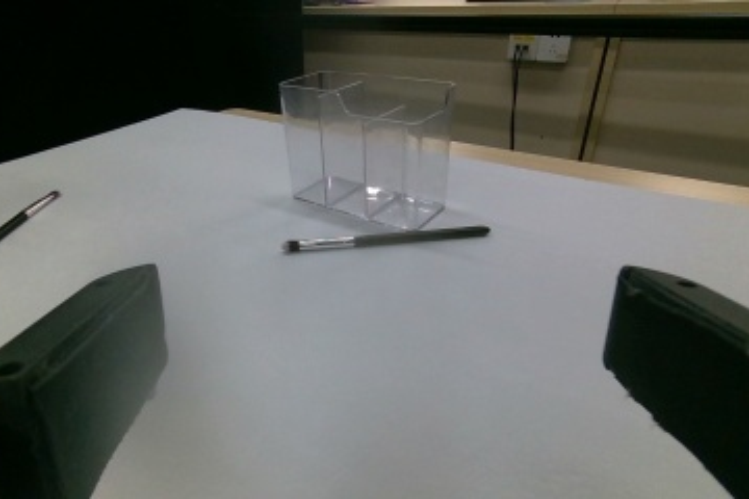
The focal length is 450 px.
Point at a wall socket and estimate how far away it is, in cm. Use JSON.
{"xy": [544, 46], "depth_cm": 131.5}
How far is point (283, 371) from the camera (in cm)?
23.4
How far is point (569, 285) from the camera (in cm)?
28.2
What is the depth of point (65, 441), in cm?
5.8
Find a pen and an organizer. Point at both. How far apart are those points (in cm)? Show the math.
Pen: at (38, 204), depth ≈ 42.1 cm
Organizer: at (367, 119), depth ≈ 31.9 cm
Offset in the image plane ≈ 30.7 cm
Depth offset = 42.1 − 31.9 = 10.2 cm
Straight-line distance = √(offset in the image plane² + depth offset²) = √(30.7² + 10.2²) = 32.4 cm
